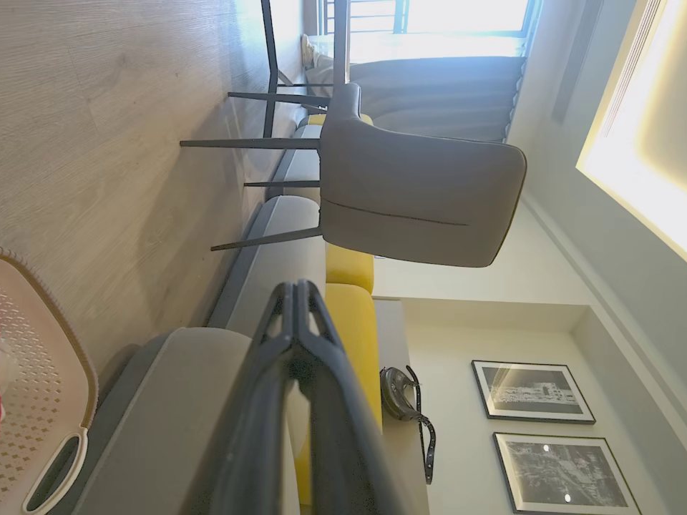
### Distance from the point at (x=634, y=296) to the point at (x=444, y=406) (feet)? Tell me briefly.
Around 5.4 feet, point to point.

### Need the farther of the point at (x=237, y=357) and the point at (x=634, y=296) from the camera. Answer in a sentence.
The point at (x=634, y=296) is further away.

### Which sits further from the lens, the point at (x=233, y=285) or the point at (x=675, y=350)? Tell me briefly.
Looks like the point at (x=675, y=350).

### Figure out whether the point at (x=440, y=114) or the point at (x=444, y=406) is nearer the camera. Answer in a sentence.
The nearer one is the point at (x=444, y=406).

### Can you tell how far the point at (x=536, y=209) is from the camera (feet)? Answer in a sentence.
I'd estimate 13.0 feet.

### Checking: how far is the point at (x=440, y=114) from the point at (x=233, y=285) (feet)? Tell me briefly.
Around 10.7 feet.

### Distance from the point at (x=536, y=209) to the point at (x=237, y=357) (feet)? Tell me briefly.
Roughly 13.2 feet in a straight line.

